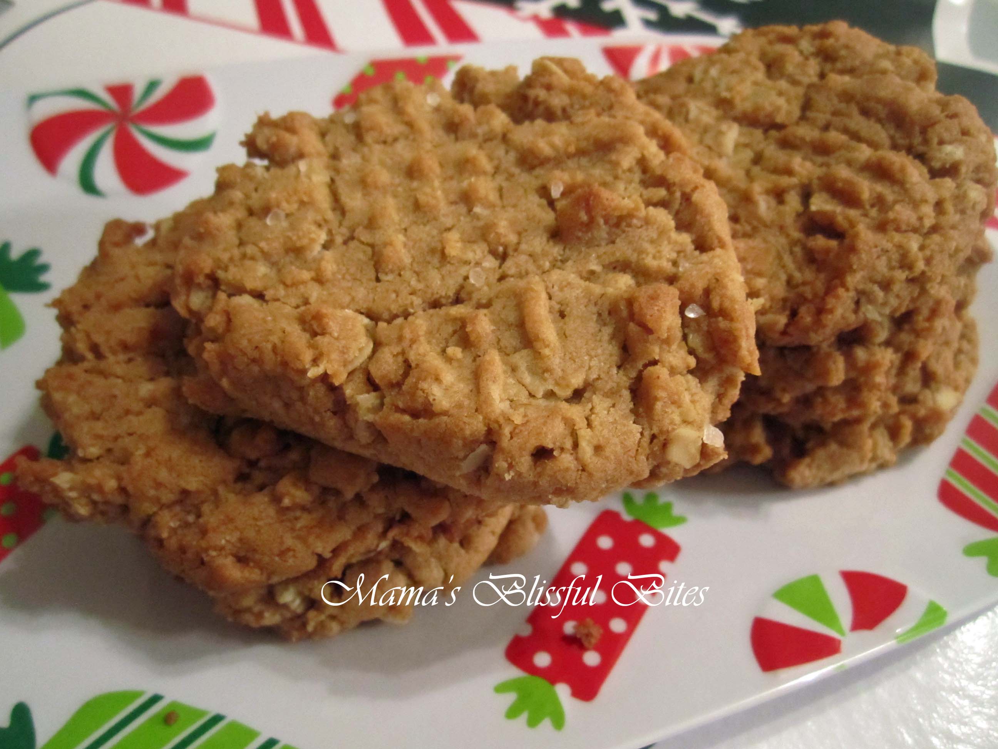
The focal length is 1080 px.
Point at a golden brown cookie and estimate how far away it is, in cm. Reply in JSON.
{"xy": [477, 288], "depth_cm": 13.7}
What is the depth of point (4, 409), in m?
0.17
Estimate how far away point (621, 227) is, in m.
0.14
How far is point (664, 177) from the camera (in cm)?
14.3
